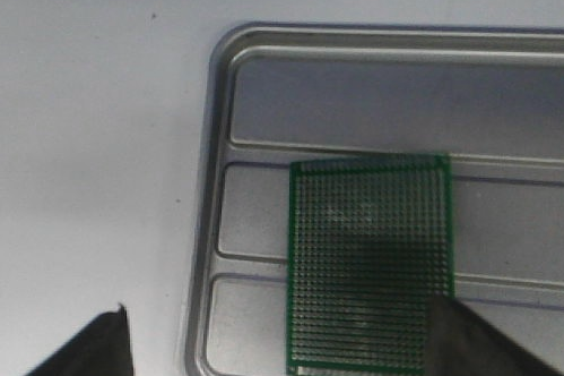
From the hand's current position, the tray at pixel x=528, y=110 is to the right.
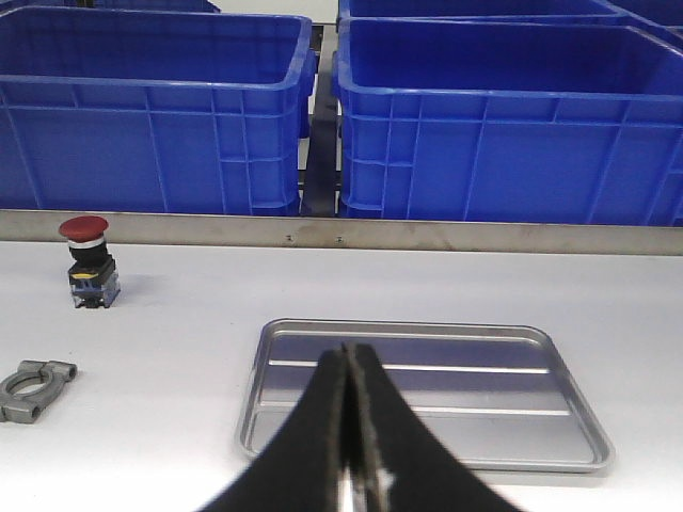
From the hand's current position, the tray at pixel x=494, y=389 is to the right.
